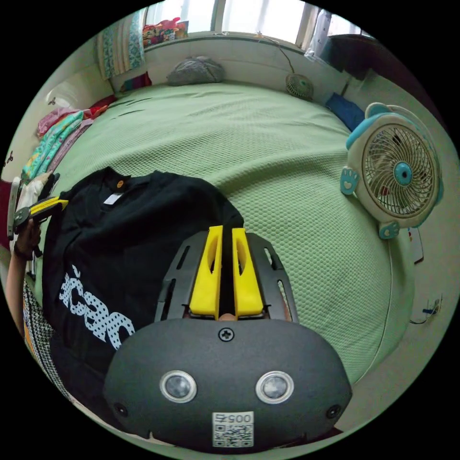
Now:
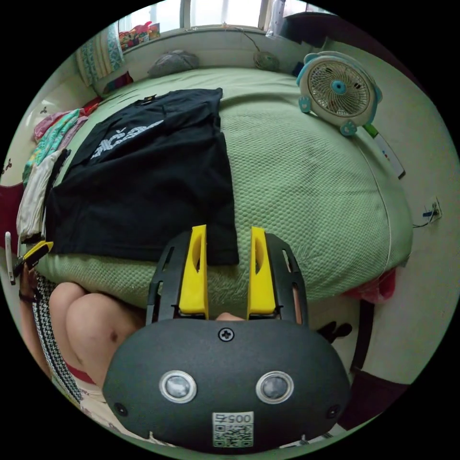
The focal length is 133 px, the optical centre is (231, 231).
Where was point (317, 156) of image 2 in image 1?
[335, 309]
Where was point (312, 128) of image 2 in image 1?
[349, 243]
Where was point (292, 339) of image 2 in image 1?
on the gripper
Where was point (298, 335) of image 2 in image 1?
on the gripper
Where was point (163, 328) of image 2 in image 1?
on the gripper
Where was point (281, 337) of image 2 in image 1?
on the gripper
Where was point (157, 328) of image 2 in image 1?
on the gripper
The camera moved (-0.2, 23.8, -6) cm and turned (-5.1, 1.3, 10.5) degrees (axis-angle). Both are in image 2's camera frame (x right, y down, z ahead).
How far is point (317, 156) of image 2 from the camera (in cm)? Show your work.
Match in image 1: (335, 309)
Lens distortion: too large to triangulate
Estimated depth ≈ 22.3 cm
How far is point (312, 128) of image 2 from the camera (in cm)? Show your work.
Match in image 1: (349, 243)
Lens distortion: too large to triangulate
Estimated depth ≈ 25.2 cm
